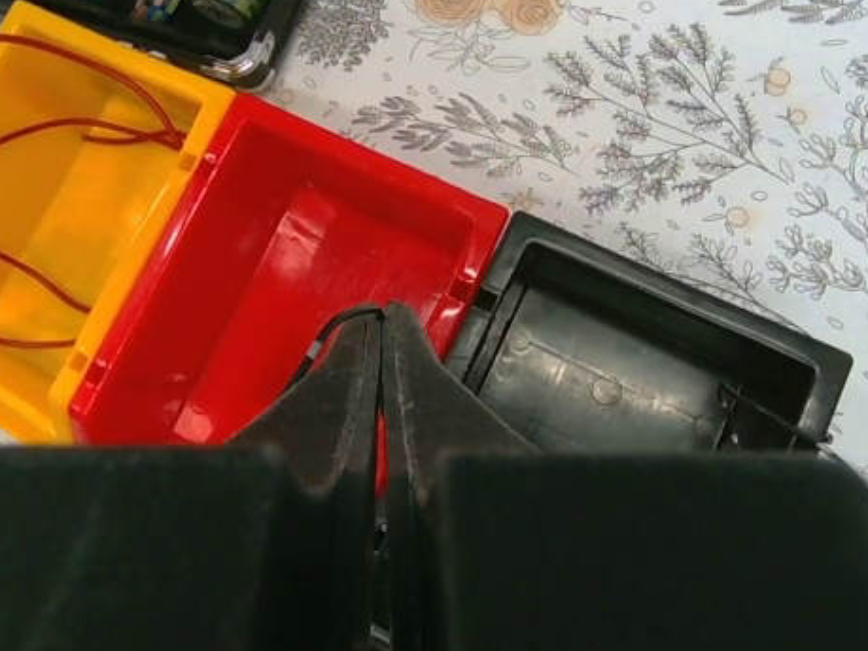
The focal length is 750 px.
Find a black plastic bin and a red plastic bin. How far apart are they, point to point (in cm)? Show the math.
Black plastic bin: pixel (592, 351), depth ≈ 32.4 cm
Red plastic bin: pixel (299, 226), depth ≈ 36.3 cm
Difference in the image plane ≈ 14.3 cm
Depth difference = 36.3 - 32.4 = 3.9 cm
Distance = sqrt(difference in the image plane^2 + depth difference^2) = sqrt(14.3^2 + 3.9^2) = 14.8 cm
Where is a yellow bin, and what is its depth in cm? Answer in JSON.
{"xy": [72, 207], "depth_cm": 38.7}
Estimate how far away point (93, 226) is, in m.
0.38
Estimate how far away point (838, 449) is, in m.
0.30
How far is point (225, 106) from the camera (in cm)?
29.9
